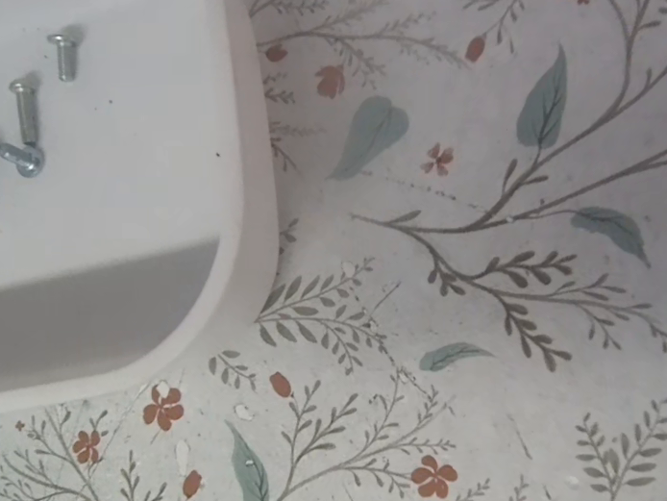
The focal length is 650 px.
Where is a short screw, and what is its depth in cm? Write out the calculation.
Position in the image: (22, 87)
Opposite edges: (20, 78), (36, 146)
Apparent size = √((36 − 20)² + (146 − 78)²) = 70 px
Actual size ≈ 2.7 cm
Distance = focal length × actual size / apparent size = 650 × 2.7 / 70 = 25.1 cm
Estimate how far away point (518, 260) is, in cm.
21.8
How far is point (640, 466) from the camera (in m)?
0.205
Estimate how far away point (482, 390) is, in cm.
21.9
